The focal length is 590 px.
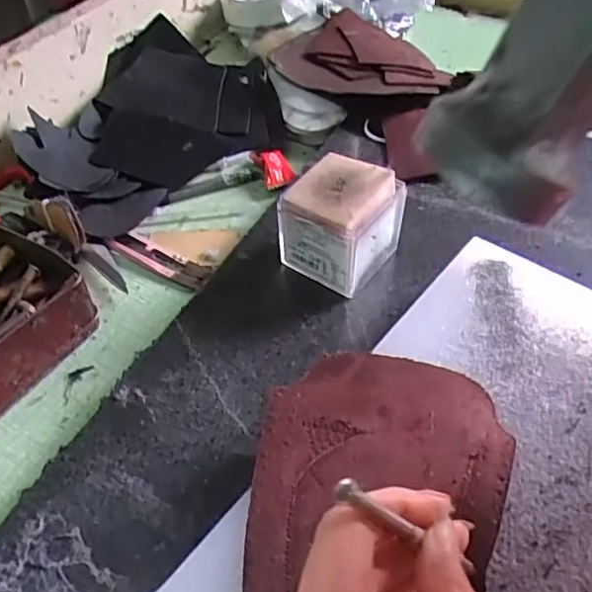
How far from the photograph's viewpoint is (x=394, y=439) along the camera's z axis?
0.26 meters

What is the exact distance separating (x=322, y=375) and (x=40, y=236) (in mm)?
224

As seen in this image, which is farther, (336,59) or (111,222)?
(336,59)

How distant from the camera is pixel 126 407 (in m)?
0.31

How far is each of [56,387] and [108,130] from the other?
23.6 centimetres

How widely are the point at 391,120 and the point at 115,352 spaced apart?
0.28m

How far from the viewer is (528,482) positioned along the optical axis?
9.83 inches

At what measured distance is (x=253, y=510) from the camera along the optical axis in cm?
24.2

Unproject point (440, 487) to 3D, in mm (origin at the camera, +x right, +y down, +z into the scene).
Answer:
(59, 78, 239)

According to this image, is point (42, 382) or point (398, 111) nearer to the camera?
point (42, 382)

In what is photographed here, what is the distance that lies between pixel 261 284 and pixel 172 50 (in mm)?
282

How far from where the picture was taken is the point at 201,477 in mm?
284

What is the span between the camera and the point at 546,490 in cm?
24.7

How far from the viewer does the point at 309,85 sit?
1.610ft

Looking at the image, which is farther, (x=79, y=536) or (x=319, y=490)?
(x=79, y=536)

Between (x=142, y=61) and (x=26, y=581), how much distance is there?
0.43 meters

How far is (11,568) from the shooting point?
25.7 cm

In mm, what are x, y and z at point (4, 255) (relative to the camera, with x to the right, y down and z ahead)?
(-190, -26, 382)

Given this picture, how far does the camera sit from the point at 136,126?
48.7 centimetres

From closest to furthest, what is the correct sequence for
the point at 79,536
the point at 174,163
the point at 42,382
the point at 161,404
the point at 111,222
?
the point at 79,536 < the point at 161,404 < the point at 42,382 < the point at 111,222 < the point at 174,163

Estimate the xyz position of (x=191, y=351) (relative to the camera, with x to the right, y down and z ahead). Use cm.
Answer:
(-5.9, 3.1, 33.4)

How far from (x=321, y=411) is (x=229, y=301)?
114 mm

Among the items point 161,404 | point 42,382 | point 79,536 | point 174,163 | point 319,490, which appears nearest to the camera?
point 319,490
